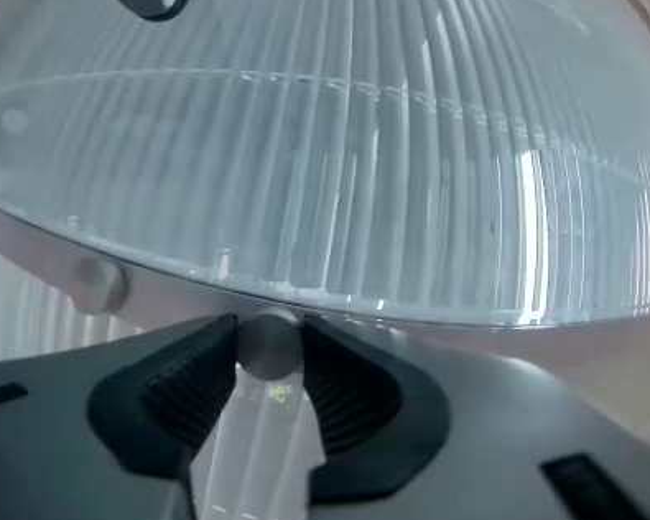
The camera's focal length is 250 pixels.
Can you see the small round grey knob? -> yes
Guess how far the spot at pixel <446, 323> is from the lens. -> 14.0 centimetres
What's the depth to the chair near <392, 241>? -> No chair in view, so I can't say.
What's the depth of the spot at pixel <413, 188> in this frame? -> 16.4 centimetres
